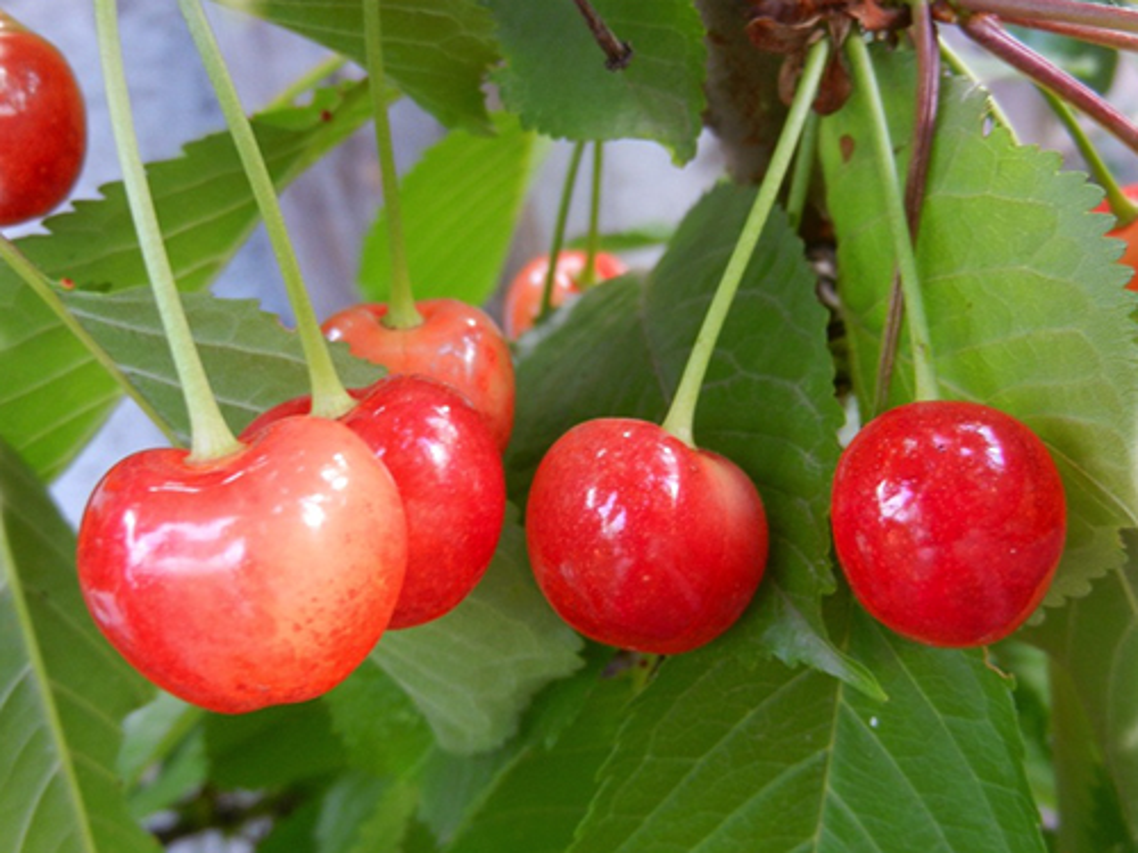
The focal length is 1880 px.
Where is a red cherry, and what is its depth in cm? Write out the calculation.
Pixel: (246, 565)
Endpoints: (85, 597), (406, 533)
Size in the image = sqrt((406 - 85)^2 + (597 - 533)^2) = 327 px
Real size: about 2.2 cm
Depth = focal length * real size / size in the image = 1880 * 2.2 / 327 = 12.6 cm
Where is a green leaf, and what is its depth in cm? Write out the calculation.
Pixel: (736, 399)
Endpoints: (636, 280), (872, 690)
Size in the image = sqrt((872 - 636)^2 + (690 - 280)^2) = 473 px
Real size: about 4.4 cm
Depth = focal length * real size / size in the image = 1880 * 4.4 / 473 = 17.5 cm
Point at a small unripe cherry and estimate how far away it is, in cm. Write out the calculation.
Pixel: (947, 522)
Endpoints: (911, 403), (986, 642)
Size in the image = sqrt((986 - 911)^2 + (642 - 403)^2) = 250 px
Real size: about 1.9 cm
Depth = focal length * real size / size in the image = 1880 * 1.9 / 250 = 14.3 cm
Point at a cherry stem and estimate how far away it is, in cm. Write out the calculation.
Pixel: (745, 249)
Endpoints: (672, 431), (822, 39)
Size in the image = sqrt((822 - 672)^2 + (431 - 39)^2) = 420 px
Real size: about 3.6 cm
Depth = focal length * real size / size in the image = 1880 * 3.6 / 420 = 16.1 cm
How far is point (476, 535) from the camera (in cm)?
14.3
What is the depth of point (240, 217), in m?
0.211
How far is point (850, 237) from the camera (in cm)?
18.0
